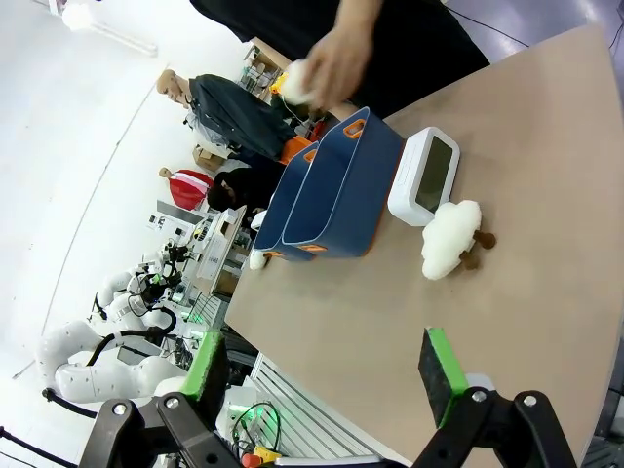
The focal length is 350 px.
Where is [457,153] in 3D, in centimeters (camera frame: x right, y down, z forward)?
(21.4, -12.8, 48.1)

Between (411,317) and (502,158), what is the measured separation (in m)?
0.243

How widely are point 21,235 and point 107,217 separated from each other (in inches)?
50.33

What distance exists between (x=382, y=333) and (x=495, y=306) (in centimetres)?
18.5

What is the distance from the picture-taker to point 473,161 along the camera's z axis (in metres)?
0.459

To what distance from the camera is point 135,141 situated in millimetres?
4527

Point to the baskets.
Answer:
(337, 185)

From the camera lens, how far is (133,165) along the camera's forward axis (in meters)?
4.503

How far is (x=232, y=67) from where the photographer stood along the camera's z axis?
452.4 cm

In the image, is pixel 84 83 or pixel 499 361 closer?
pixel 499 361

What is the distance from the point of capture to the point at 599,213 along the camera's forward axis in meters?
0.263

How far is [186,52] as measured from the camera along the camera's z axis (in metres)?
4.326

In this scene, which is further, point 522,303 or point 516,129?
point 516,129

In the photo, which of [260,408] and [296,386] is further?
[260,408]

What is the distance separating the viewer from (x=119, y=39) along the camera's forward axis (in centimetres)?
415.8

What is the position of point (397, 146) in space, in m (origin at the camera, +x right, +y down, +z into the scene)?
(0.160, -0.177, 0.636)

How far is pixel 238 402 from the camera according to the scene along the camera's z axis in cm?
105.2

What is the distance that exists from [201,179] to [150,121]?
1.200 meters
